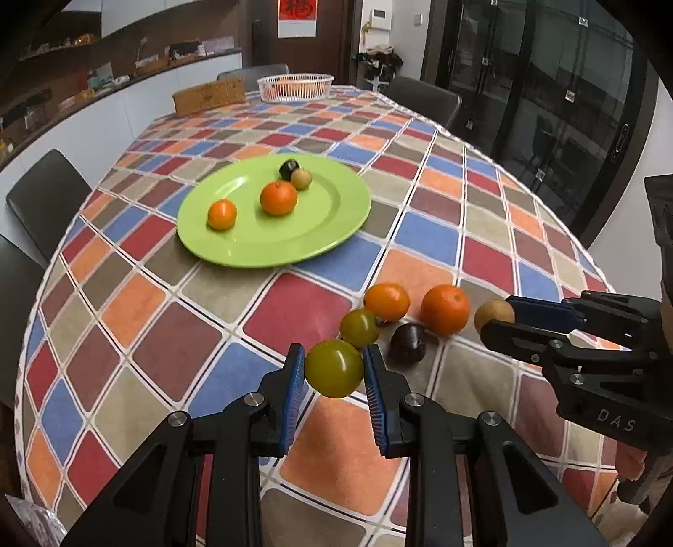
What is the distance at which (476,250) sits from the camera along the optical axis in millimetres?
260

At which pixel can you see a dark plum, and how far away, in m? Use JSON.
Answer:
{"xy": [407, 341], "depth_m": 0.169}

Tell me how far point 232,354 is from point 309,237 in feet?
0.409

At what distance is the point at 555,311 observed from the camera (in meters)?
0.118

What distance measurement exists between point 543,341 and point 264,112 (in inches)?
29.37

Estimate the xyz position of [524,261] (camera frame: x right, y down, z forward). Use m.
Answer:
(0.236, -0.031, 0.257)

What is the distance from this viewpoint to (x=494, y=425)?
0.060 metres

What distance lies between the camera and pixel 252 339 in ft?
0.608

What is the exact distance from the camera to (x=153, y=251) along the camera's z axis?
0.779 feet

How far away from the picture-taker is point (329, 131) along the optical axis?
0.464 m

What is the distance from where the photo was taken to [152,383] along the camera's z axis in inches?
6.05

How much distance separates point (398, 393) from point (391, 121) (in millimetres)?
656

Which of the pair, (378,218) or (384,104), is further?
(384,104)

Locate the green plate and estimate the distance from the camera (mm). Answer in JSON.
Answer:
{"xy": [319, 235], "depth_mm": 236}

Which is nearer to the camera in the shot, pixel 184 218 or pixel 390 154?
pixel 184 218

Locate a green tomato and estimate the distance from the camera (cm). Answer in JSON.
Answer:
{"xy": [333, 368], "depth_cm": 11.2}

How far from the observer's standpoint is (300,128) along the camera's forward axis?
0.470 m

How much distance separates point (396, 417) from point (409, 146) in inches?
19.67

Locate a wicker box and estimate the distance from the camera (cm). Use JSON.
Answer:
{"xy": [208, 96], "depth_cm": 61.9}

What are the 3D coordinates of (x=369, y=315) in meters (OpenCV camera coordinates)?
(0.024, 0.020, 0.176)

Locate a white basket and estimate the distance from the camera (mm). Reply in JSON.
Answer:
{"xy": [295, 86], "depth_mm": 630}

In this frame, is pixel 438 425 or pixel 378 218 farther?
pixel 378 218
